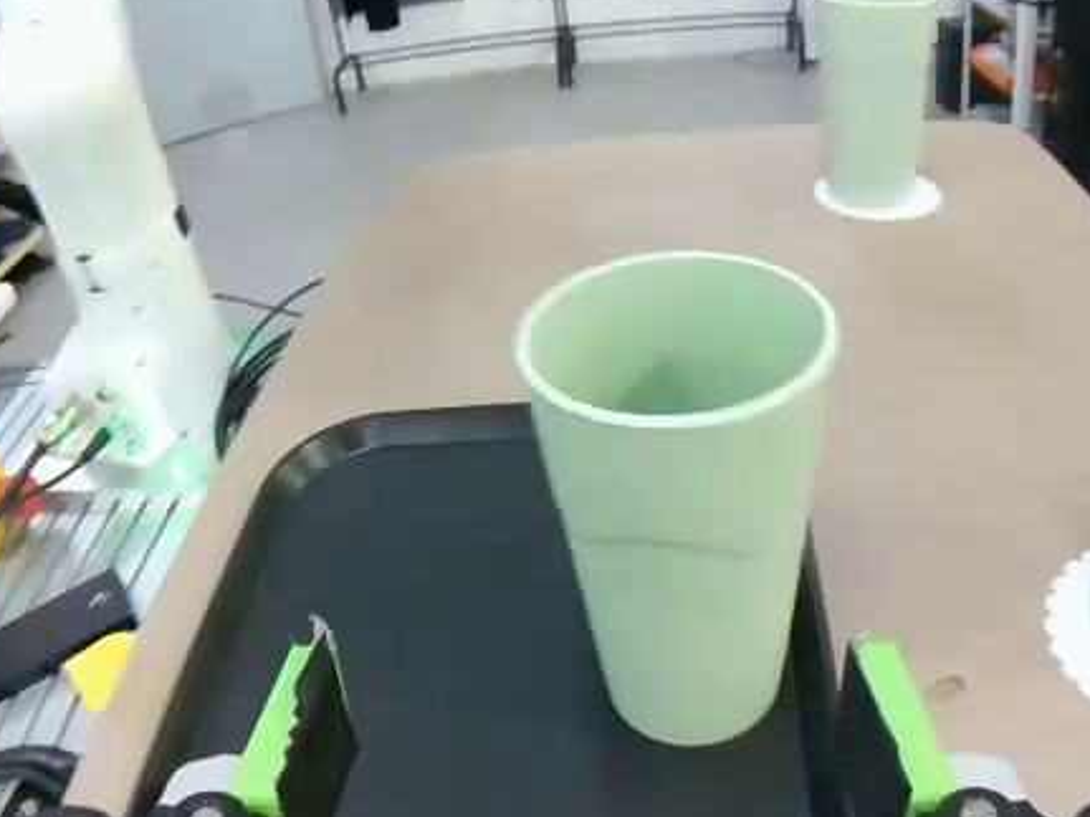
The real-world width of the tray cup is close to 8 cm.
